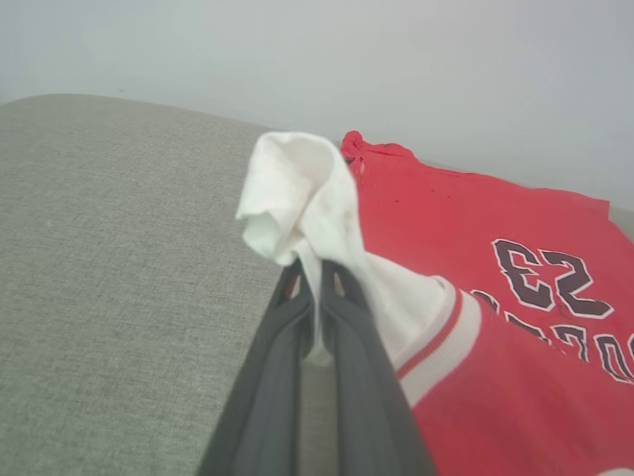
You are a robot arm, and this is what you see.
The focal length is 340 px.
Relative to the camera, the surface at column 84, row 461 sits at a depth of 151 millimeters.
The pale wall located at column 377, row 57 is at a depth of 542 millimeters.
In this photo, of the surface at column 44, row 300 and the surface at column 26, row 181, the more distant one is the surface at column 26, row 181.
